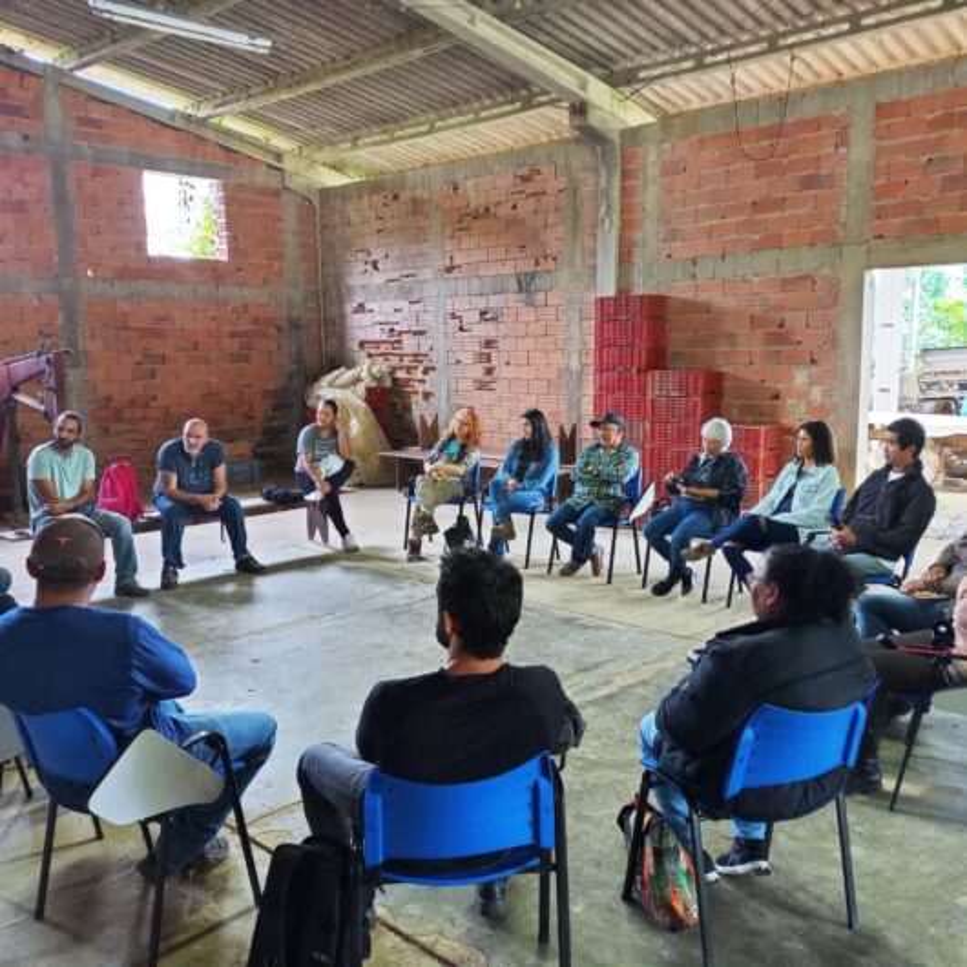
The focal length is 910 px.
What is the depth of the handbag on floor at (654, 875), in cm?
225.8
